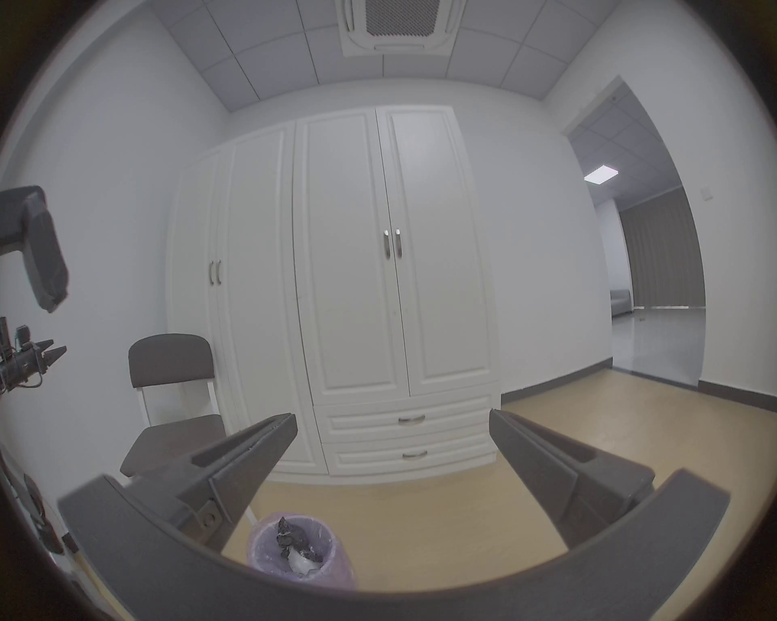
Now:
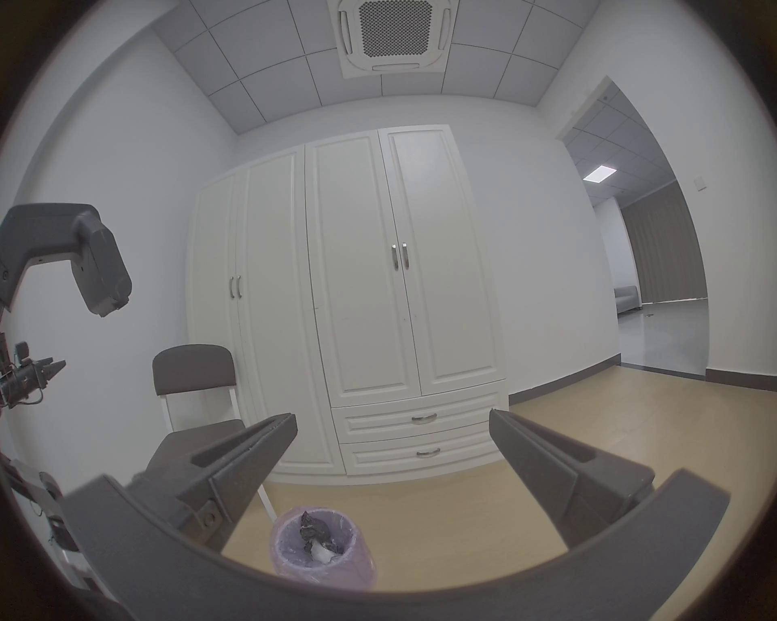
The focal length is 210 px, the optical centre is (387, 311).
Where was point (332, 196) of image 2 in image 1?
[322, 176]
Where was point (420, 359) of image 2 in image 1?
[410, 357]
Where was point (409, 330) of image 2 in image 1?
[399, 326]
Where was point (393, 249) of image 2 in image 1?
[386, 236]
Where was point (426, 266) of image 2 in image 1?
[421, 256]
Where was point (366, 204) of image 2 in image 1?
[358, 186]
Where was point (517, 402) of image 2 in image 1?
[508, 401]
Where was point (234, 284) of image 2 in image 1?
[214, 269]
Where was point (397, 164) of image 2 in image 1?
[395, 145]
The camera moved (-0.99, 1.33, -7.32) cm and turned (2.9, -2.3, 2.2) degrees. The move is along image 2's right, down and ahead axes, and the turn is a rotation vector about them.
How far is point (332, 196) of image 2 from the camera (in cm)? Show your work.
Same point in image 1: (322, 176)
Lens distortion: too large to triangulate
Depth ≈ 88.8 cm
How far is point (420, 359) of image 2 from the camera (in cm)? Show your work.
Same point in image 1: (410, 357)
Lens distortion: small
Without the rotation = (410, 357) rotated by (-2.9, 2.3, -2.2) degrees = (421, 367)
Shift in y = 367 - 359 = 8 px, too small to triangulate
Depth ≈ 86.0 cm
